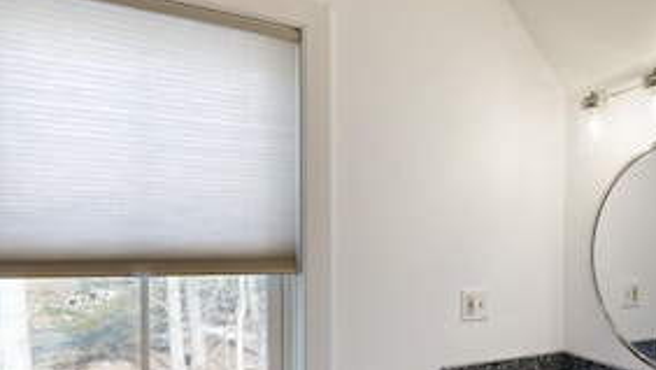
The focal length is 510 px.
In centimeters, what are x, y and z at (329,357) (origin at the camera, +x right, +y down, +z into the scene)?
(3, 56, 163)

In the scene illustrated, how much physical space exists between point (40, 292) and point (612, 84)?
1.94 meters

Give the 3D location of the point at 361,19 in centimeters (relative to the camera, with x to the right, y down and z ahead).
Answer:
(15, -53, 178)

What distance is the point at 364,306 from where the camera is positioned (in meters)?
1.70

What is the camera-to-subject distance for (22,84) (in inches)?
59.5

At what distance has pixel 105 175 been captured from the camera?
1535 mm

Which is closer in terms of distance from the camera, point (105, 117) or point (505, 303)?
point (105, 117)

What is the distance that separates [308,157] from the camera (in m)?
1.67

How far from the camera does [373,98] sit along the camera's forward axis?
177cm

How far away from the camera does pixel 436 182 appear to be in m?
1.81

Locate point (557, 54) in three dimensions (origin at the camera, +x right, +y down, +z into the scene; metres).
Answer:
(0.92, -0.51, 1.93)

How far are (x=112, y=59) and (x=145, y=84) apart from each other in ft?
0.31

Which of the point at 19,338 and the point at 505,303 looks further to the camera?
the point at 505,303

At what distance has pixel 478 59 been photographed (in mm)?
1905

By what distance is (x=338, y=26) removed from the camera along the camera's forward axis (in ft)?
5.77

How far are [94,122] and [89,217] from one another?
0.25 metres

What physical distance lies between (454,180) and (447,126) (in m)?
0.19

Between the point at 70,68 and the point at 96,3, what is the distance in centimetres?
19

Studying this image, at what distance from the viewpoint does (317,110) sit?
1696mm

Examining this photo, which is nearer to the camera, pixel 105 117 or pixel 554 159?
pixel 105 117

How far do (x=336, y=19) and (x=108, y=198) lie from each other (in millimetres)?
861
